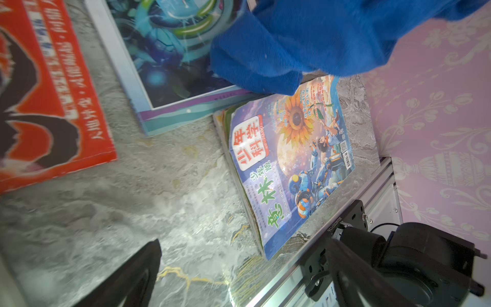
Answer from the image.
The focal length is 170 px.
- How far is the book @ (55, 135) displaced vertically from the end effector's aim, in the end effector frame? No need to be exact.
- up: 43 millimetres
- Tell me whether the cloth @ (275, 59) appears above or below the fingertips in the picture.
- above
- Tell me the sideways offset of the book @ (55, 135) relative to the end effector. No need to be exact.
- left: 131 millimetres
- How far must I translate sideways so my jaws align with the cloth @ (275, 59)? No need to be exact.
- right: 25 millimetres
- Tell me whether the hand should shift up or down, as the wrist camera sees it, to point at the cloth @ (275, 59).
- up
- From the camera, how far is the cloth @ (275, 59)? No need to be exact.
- approx. 138 millimetres
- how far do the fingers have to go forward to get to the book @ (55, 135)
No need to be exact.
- approx. 49 millimetres
